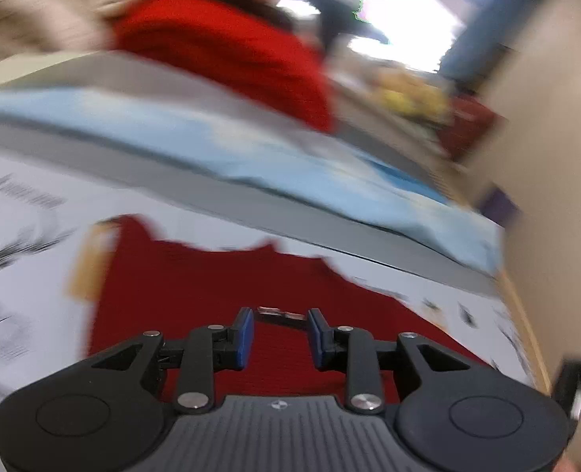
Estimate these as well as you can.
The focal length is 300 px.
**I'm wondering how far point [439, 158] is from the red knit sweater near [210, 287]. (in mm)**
Roughly 1395 mm

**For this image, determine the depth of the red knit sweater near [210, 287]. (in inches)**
Roughly 13.1 in

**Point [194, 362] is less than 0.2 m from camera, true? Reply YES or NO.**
YES

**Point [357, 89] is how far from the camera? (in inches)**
Roughly 45.3 in

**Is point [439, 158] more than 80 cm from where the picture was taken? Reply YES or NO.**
YES

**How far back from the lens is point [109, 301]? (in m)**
Roughly 0.265 m

